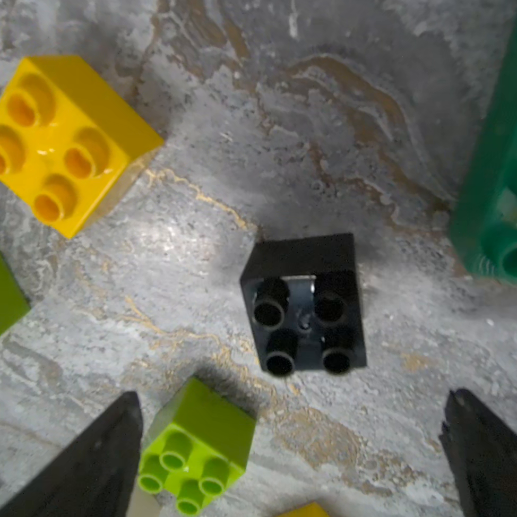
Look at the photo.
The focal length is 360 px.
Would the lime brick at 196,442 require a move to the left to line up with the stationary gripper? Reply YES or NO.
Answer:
NO.
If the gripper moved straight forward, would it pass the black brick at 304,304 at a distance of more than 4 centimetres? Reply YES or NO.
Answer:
NO.
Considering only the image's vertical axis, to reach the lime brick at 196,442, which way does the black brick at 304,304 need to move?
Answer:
down
